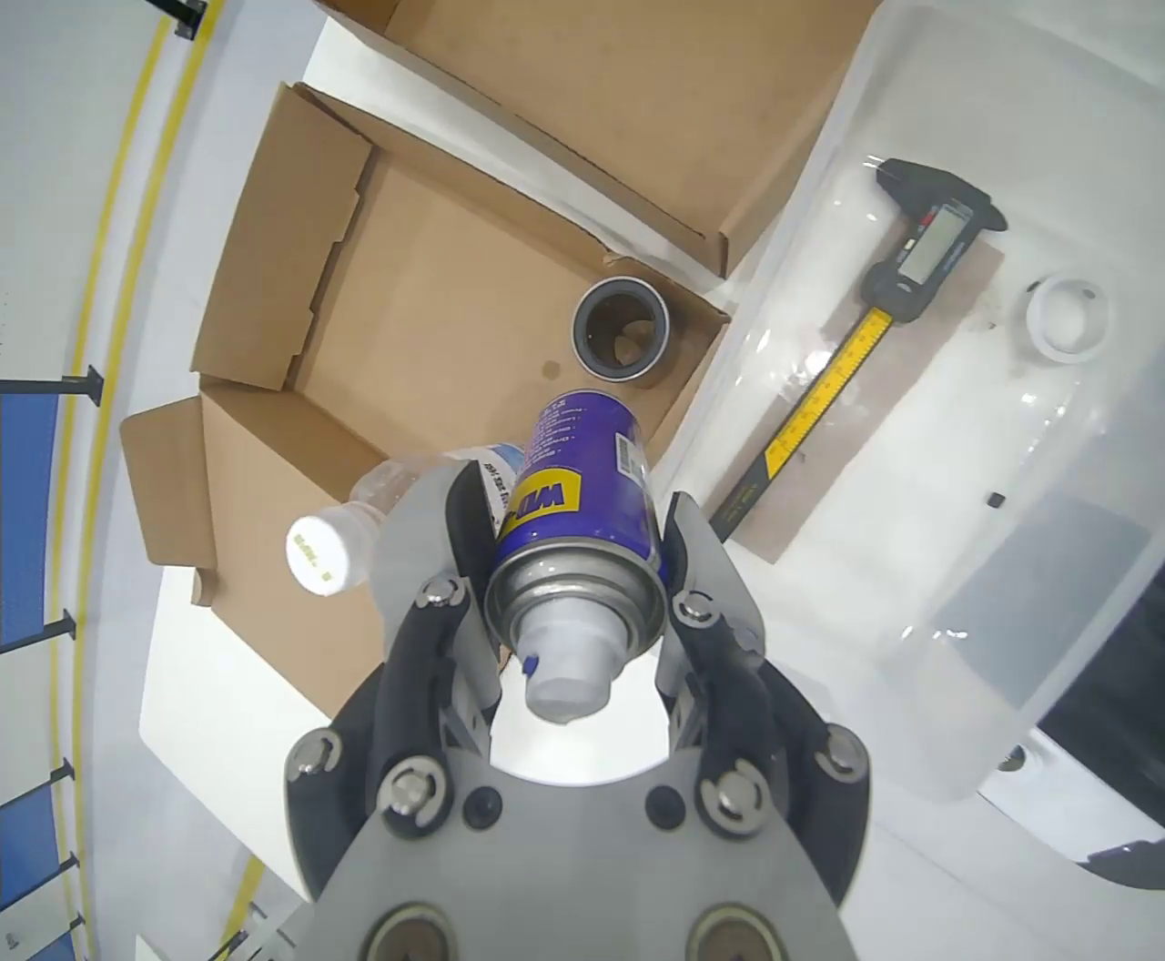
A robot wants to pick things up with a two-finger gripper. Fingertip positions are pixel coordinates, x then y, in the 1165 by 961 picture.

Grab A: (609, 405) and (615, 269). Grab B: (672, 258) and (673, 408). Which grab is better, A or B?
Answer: A

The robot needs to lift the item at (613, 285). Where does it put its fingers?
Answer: [[621, 266], [625, 410]]

